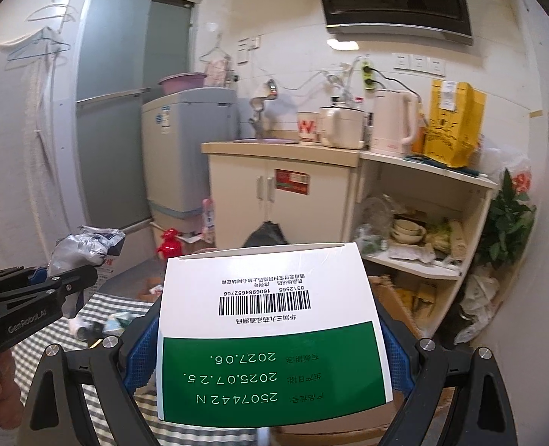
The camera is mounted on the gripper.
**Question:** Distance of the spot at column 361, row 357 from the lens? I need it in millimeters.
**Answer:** 73 millimeters

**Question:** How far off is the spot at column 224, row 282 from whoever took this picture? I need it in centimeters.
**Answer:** 9.5 centimeters

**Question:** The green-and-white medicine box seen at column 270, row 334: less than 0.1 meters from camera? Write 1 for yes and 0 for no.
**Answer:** 1

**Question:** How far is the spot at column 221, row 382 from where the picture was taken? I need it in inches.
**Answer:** 2.7 inches

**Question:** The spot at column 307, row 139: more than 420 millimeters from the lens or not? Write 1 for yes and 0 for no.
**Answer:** 1

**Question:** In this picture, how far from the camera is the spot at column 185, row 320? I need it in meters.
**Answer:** 0.083 meters

